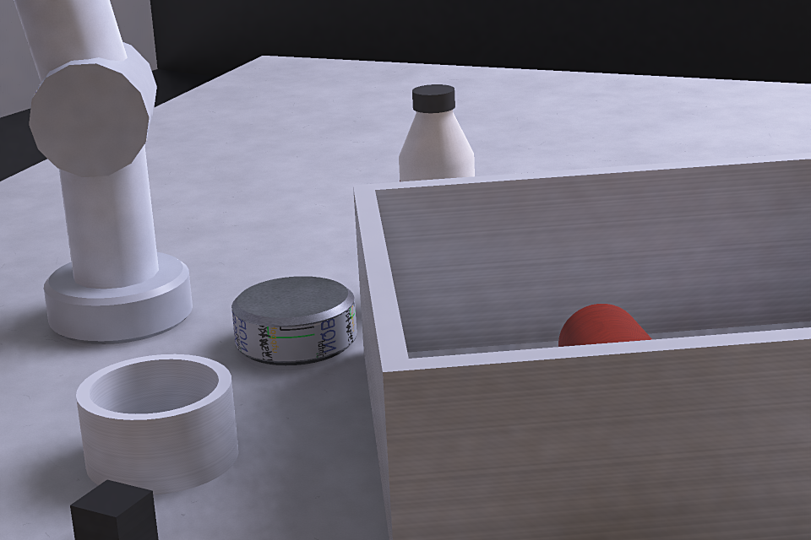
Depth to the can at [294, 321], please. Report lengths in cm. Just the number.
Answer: 105.0
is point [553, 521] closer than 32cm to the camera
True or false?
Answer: false
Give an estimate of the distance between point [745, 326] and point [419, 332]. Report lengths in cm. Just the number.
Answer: 22.4
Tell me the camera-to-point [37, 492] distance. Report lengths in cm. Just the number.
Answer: 91.3
